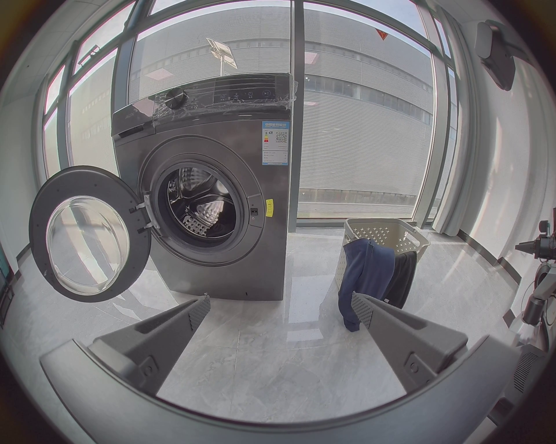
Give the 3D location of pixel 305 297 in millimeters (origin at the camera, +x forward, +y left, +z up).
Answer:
(690, -137, -374)

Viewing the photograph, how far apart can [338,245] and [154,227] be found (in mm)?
1104

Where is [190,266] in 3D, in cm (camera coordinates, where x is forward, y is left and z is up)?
(54.7, 35.4, -18.4)

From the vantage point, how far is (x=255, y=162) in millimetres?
369

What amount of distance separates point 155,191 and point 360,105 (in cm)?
142.2

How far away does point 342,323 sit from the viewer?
0.55 m

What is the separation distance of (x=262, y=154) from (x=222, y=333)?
2.226 feet

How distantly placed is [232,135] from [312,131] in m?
0.90

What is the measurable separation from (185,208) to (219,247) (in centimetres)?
39.0

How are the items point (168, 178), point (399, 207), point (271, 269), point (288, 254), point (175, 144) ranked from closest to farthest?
1. point (175, 144)
2. point (168, 178)
3. point (271, 269)
4. point (288, 254)
5. point (399, 207)

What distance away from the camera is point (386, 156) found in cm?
109.9

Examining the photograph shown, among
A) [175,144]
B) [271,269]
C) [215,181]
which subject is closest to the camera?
[175,144]

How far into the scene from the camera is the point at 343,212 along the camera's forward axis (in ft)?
4.44

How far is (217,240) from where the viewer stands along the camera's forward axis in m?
0.55

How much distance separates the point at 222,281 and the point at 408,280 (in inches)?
31.42

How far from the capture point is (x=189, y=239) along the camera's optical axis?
20.66 inches

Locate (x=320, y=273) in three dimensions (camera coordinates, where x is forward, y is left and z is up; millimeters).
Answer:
(834, -251, -301)

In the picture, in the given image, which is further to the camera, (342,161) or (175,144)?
(342,161)

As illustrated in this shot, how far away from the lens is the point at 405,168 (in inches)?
45.27

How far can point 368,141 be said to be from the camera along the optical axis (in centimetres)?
104.0

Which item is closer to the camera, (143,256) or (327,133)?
(143,256)

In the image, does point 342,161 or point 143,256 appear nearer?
point 143,256

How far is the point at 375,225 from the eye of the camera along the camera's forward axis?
692 millimetres
